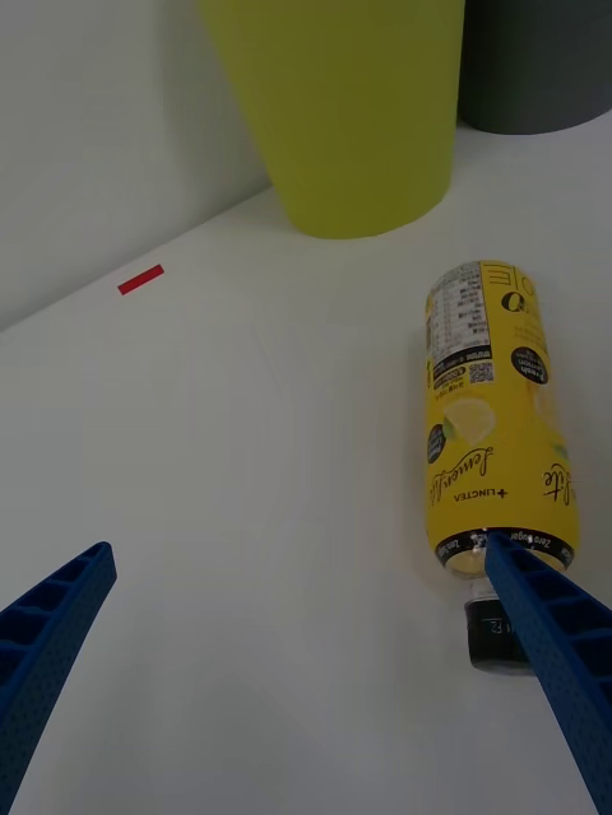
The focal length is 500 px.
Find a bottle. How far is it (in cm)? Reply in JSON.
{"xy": [497, 433], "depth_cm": 21.6}
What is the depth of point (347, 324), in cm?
36.8
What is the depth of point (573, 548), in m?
0.199
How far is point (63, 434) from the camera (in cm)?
37.5
